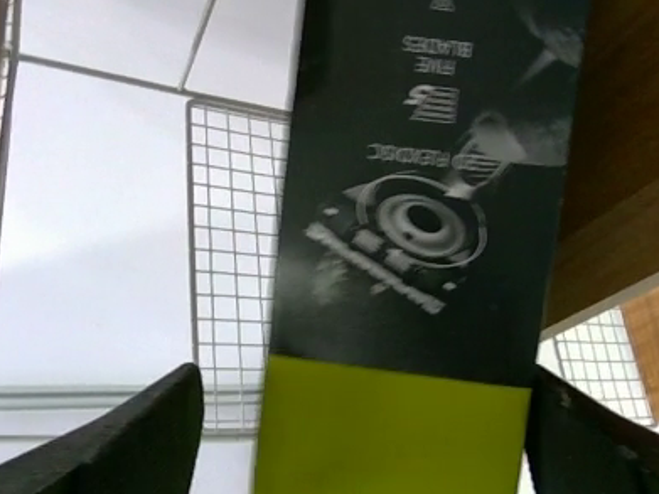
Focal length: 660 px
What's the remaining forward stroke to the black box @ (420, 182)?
13 millimeters

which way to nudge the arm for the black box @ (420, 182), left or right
right

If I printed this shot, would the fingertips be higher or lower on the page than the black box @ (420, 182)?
lower

